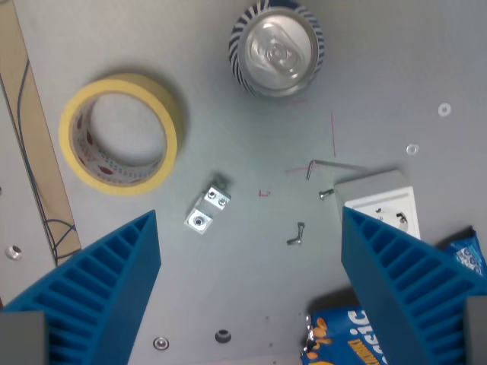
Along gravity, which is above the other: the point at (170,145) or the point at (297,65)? the point at (297,65)
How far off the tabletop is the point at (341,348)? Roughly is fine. roughly 4 cm
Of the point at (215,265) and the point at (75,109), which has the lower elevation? the point at (215,265)
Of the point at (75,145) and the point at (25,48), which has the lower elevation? the point at (25,48)
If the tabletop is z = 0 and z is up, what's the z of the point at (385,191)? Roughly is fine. roughly 4 cm
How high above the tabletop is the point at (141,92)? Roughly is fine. roughly 5 cm
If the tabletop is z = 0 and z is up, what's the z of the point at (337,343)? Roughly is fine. roughly 4 cm
